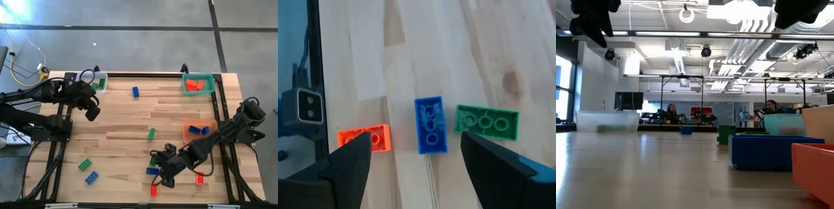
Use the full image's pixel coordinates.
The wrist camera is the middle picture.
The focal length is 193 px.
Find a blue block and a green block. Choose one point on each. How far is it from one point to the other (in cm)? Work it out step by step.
Blue block: pixel (430, 125), depth: about 22.5 cm
Green block: pixel (486, 122), depth: about 21.0 cm
Gap across the image: about 6.0 cm
Depth gap = 22.5 - 21.0 = 1.5 cm
Straight-line distance = sqrt(gap across the image^2 + depth gap^2) = sqrt(6.0^2 + 1.5^2) = 6.2 cm
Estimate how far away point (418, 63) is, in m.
0.261
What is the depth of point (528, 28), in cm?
23.6
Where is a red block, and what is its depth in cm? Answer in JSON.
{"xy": [377, 139], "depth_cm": 23.9}
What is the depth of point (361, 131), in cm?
24.4
